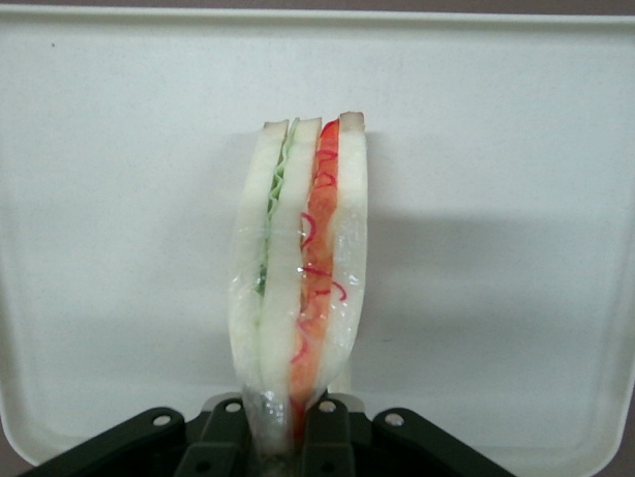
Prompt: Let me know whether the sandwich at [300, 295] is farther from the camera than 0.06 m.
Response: Yes

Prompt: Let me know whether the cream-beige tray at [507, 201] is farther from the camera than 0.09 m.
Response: Yes

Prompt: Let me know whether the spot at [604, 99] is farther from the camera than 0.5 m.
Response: No

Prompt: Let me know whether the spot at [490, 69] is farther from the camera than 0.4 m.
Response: No

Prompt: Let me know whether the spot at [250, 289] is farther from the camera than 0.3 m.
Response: No

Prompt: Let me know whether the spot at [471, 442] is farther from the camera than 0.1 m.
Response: Yes

